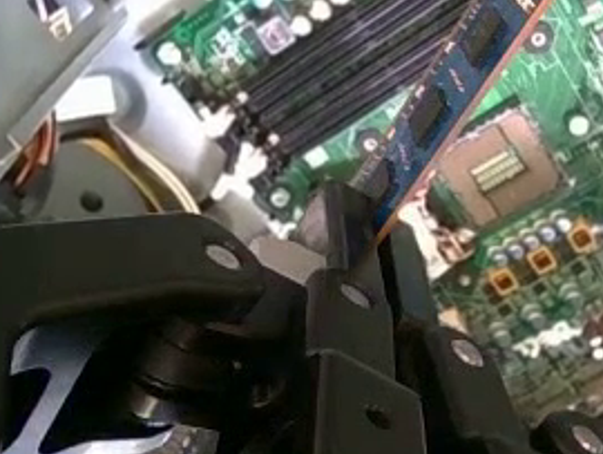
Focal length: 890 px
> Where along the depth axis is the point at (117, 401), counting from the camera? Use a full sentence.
The point at (117, 401) sits 10.7cm from the camera.
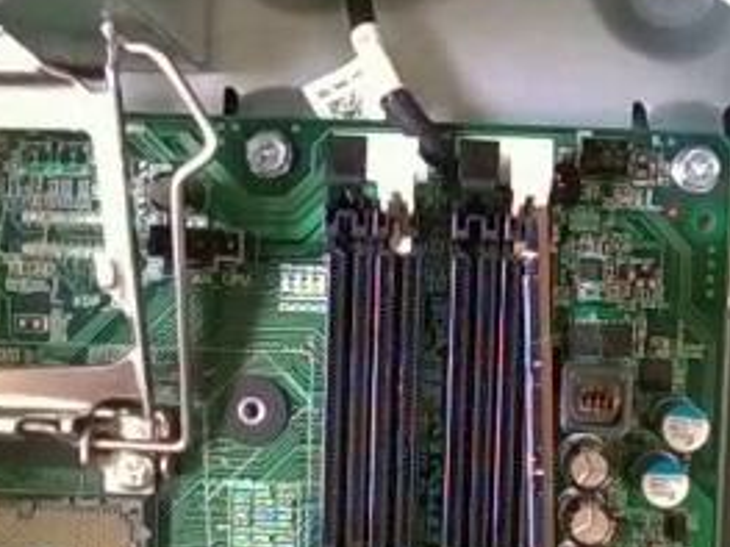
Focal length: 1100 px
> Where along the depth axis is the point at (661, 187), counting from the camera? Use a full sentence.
The point at (661, 187) sits 18.5cm from the camera.
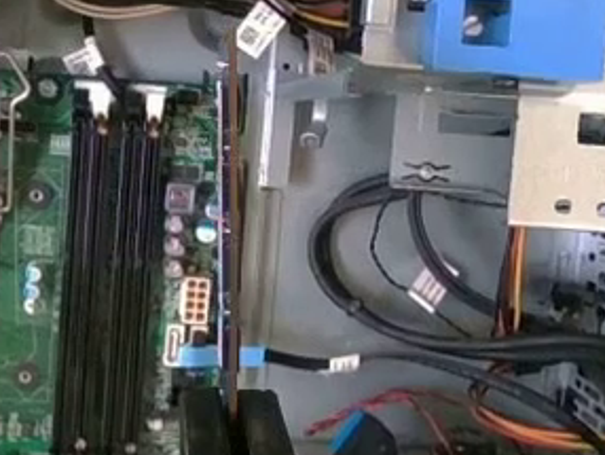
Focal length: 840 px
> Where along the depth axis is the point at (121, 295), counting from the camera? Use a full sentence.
The point at (121, 295) sits 33.2cm from the camera.
